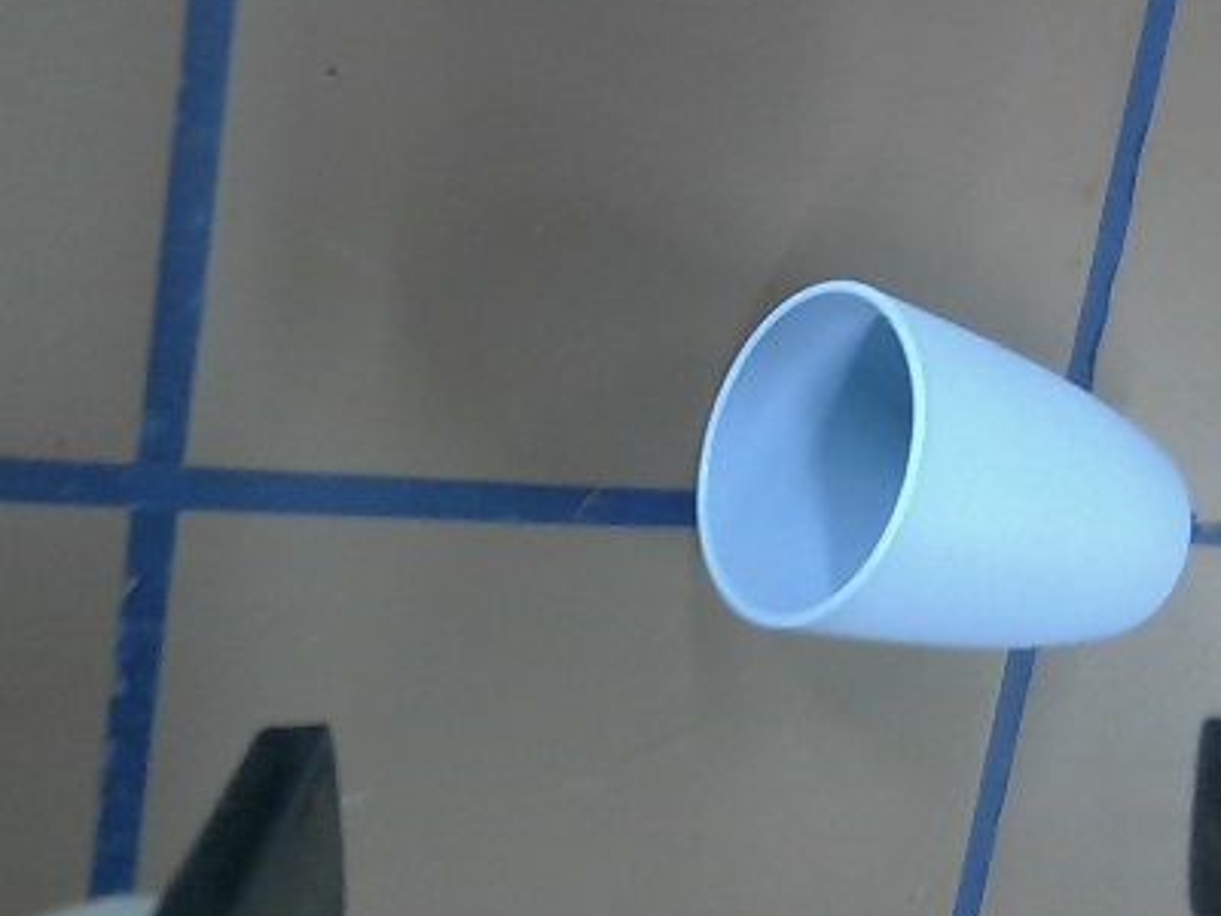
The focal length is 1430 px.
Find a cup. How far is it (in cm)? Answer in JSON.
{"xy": [911, 483], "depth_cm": 29.4}
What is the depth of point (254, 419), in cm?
31.7
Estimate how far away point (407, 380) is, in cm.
32.8
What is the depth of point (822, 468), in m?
0.355
